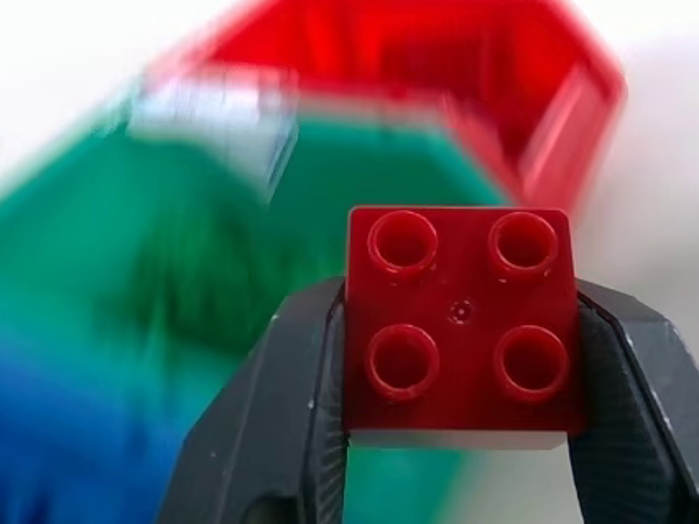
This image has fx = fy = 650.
- What's the z-distance of the spot at pixel [183, 142] from the camera (cm)?
= 25.4
- how far away is the spot at pixel [183, 142] from the spot at pixel [418, 165]
I need it in cm.
= 9.6
- what's the real distance the spot at pixel [222, 436] to the spot at pixel [592, 404]
I need it in cm.
= 4.3
